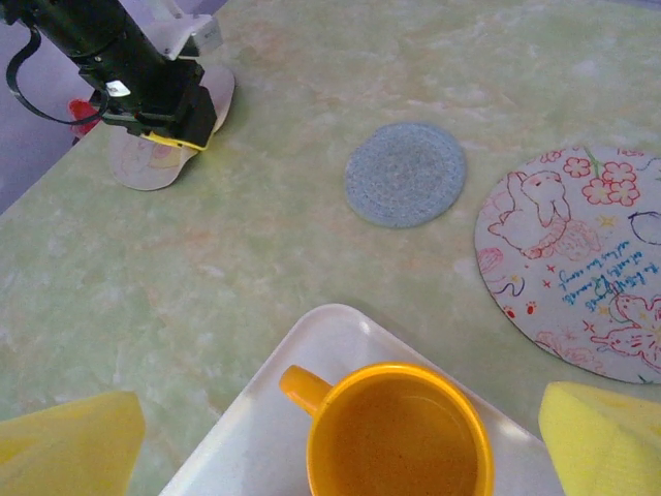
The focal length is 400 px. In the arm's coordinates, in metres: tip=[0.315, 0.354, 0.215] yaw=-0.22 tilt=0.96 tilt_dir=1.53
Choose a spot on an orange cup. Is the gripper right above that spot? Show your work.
Orange cup: at (398, 439)
Spot straight below the gripper: (418, 445)
Error right in the picture ≈ -0.012 m
Error up in the picture ≈ 0.004 m
Picture right, in the arm's axes = (cos(yaw), sin(yaw)) = (cos(-0.22), sin(-0.22)) = (0.976, -0.218)
Picture up, in the arm's axes = (-sin(yaw), cos(yaw)) = (0.218, 0.976)
Move = error right × picture right + error up × picture up = -0.012 × (0.976, -0.218) + 0.004 × (0.218, 0.976) = (-0.011, 0.007) m
Target = tip + move = (0.315, 0.354) + (-0.011, 0.007) = (0.304, 0.361) m
Distance to move = √((-0.011)² + 0.007²) = 0.013 m
Lined up (within 0.02 m)? 0.013 < 0.02, so yes
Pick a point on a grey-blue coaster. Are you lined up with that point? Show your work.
Grey-blue coaster: at (405, 174)
Spot straight below the gripper: (418, 445)
Error right in the picture ≈ 0.014 m (measured parallel to the ground, though from here the point appears left of the landing spot)
Error up in the picture ≈ 0.212 m
Picture right, in the arm's axes = (cos(yaw), sin(yaw)) = (cos(-0.22), sin(-0.22)) = (0.976, -0.218)
Picture up, in the arm's axes = (-sin(yaw), cos(yaw)) = (0.218, 0.976)
Move = error right × picture right + error up × picture up = 0.014 × (0.976, -0.218) + 0.212 × (0.218, 0.976) = (0.060, 0.204) m
Target = tip + move = (0.315, 0.354) + (0.060, 0.204) = (0.375, 0.558) m
Distance to move = √(0.060² + 0.204²) = 0.213 m
Lined up (within 0.02 m)? 0.213 ≥ 0.02, so no
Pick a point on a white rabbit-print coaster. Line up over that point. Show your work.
White rabbit-print coaster: at (578, 269)
Spot straight below the gripper: (418, 445)
Error right in the picture ≈ 0.124 m
Error up in the picture ≈ 0.108 m
Picture right, in the arm's axes = (cos(yaw), sin(yaw)) = (cos(-0.22), sin(-0.22)) = (0.976, -0.218)
Picture up, in the arm's axes = (-sin(yaw), cos(yaw)) = (0.218, 0.976)
Move = error right × picture right + error up × picture up = 0.124 × (0.976, -0.218) + 0.108 × (0.218, 0.976) = (0.145, 0.078) m
Target = tip + move = (0.315, 0.354) + (0.145, 0.078) = (0.460, 0.432) m
Distance to move = √(0.145² + 0.078²) = 0.165 m
Already lined up (within 0.02 m)? 0.165 ≥ 0.02, so no
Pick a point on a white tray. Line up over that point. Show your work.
White tray: at (249, 435)
Spot straight below the gripper: (418, 445)
Error right in the picture ≈ -0.120 m
Error up in the picture ≈ 0.010 m
Picture right, in the arm's axes = (cos(yaw), sin(yaw)) = (cos(-0.22), sin(-0.22)) = (0.976, -0.218)
Picture up, in the arm's axes = (-sin(yaw), cos(yaw)) = (0.218, 0.976)
Move = error right × picture right + error up × picture up = -0.120 × (0.976, -0.218) + 0.010 × (0.218, 0.976) = (-0.115, 0.036) m
Target = tip + move = (0.315, 0.354) + (-0.115, 0.036) = (0.200, 0.390) m
Distance to move = √((-0.115)² + 0.036²) = 0.121 m
Already lined up (within 0.02 m)? 0.121 ≥ 0.02, so no
